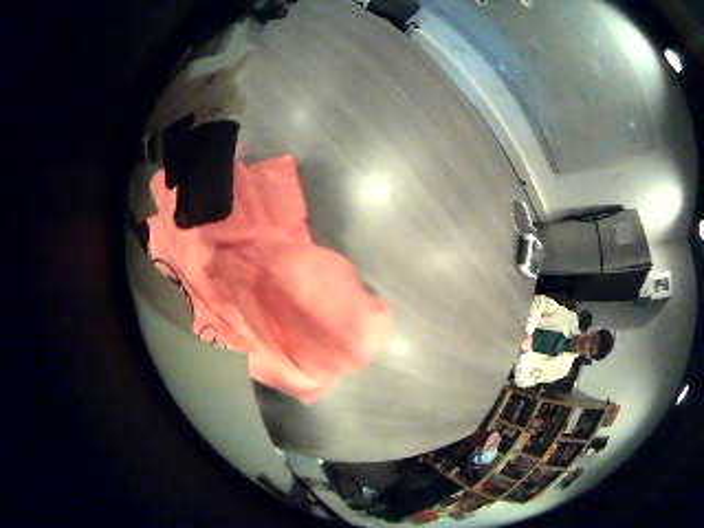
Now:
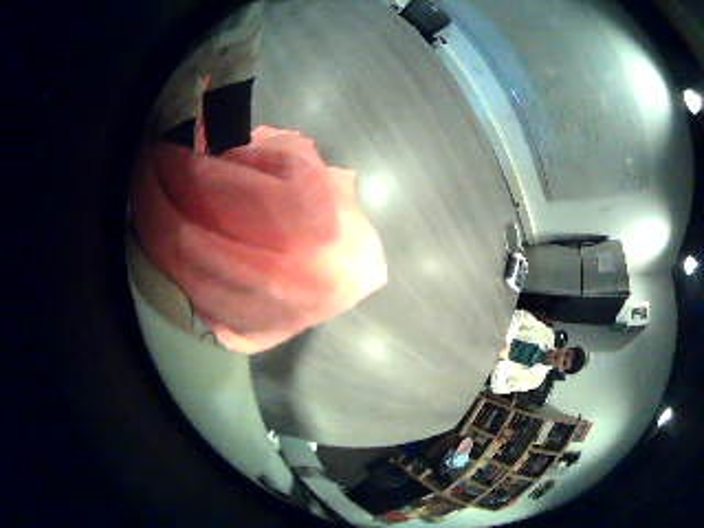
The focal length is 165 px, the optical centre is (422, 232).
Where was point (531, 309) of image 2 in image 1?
[551, 293]
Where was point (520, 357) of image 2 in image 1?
[543, 348]
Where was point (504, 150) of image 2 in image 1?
[502, 127]
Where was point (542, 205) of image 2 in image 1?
[550, 180]
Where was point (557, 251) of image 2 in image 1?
[572, 227]
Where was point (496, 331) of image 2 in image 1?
[513, 324]
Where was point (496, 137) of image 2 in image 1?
[490, 115]
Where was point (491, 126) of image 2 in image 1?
[484, 104]
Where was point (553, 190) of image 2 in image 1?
[559, 163]
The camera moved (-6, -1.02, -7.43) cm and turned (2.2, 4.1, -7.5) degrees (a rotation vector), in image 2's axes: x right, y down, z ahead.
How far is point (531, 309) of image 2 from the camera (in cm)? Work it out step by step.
Match in image 1: (551, 293)
Lens distortion: too large to triangulate
Depth ≈ 175.1 cm
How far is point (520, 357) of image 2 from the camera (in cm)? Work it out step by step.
Match in image 1: (543, 348)
Lens distortion: too large to triangulate
Depth ≈ 85.6 cm
